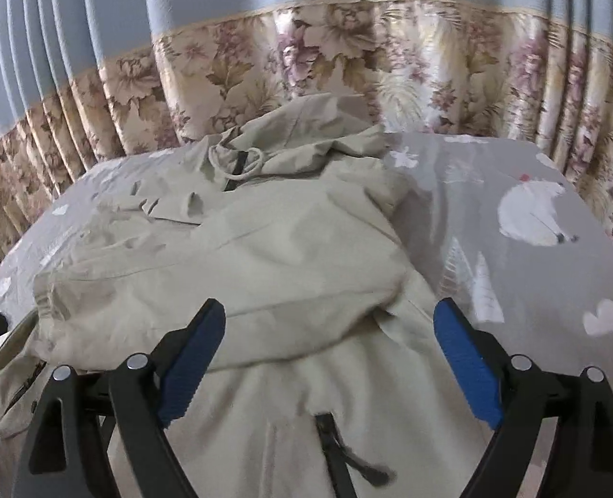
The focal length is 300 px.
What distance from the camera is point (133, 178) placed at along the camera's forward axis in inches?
19.74

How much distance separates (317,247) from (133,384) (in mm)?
172

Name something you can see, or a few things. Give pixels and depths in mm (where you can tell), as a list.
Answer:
- jacket (249, 262): 238 mm
- curtain (373, 61): 501 mm
- sleeve (230, 282): 236 mm
- bed (541, 301): 193 mm
- dark zipper (340, 454): 150 mm
- gathered cuff (46, 301)

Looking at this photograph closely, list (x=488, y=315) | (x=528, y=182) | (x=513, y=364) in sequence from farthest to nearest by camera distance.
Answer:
(x=528, y=182) → (x=488, y=315) → (x=513, y=364)

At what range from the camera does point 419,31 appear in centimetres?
38.4

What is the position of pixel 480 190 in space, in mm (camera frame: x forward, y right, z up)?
(313, 214, 69)

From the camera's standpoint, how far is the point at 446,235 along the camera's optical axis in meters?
0.270

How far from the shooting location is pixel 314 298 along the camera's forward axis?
20.8cm

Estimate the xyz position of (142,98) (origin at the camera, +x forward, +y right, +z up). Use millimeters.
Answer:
(579, -414, 359)

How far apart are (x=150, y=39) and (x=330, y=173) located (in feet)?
1.916

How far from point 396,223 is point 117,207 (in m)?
0.391

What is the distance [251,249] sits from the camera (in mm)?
243

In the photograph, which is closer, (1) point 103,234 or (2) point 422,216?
(2) point 422,216

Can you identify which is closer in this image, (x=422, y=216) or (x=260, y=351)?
(x=260, y=351)

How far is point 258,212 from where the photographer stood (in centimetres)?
26.6

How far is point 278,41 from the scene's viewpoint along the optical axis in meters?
0.457

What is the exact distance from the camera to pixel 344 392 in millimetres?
182

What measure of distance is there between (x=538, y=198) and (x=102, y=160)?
959mm
